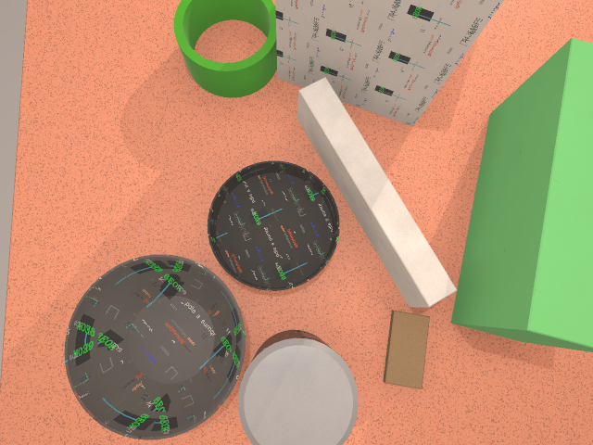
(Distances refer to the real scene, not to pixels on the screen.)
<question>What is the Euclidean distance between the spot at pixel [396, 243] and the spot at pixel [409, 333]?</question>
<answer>3.4 in</answer>
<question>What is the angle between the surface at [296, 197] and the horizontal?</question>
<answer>0°</answer>
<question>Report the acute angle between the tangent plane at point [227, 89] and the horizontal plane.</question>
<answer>90°</answer>
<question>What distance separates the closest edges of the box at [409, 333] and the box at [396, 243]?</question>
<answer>0.2 in</answer>
